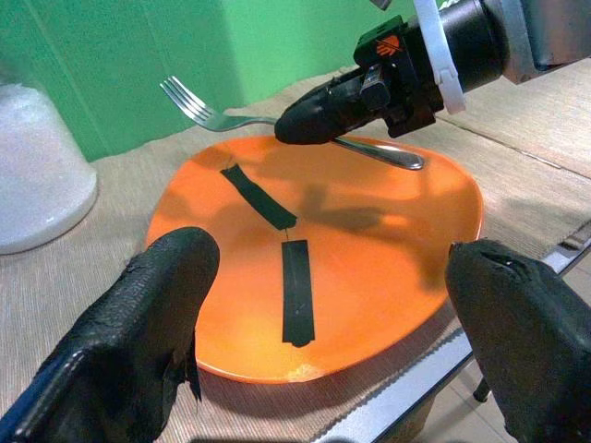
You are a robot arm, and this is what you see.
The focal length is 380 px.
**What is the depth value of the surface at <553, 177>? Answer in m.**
0.281

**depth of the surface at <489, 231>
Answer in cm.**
24.8

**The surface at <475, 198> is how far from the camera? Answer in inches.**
9.7

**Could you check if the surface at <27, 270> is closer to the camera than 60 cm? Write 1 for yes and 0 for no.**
1

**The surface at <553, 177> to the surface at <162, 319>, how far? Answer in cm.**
30.8

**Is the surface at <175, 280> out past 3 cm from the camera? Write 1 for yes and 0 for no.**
1

